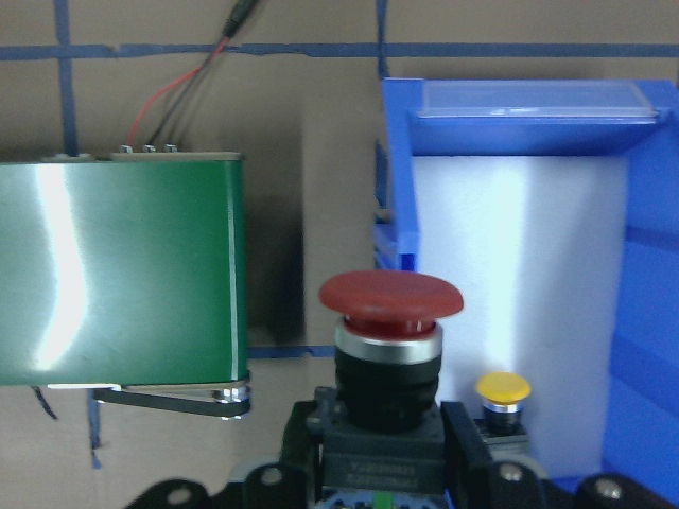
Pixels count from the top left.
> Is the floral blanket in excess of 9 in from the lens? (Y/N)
I don't see any floral blanket in this image.
